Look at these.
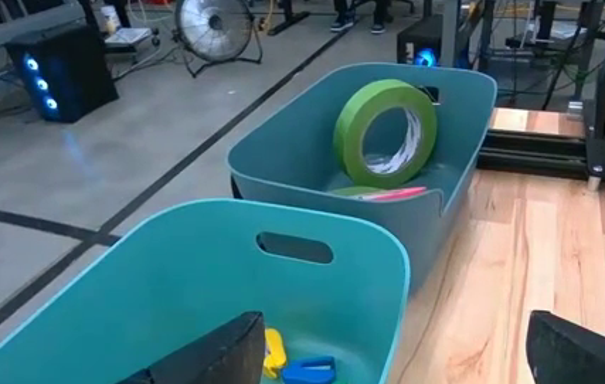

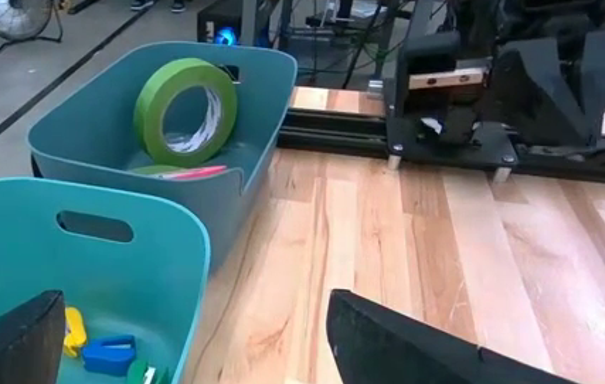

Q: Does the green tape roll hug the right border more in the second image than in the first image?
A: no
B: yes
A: A: no
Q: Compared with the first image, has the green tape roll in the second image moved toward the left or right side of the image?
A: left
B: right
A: A: left
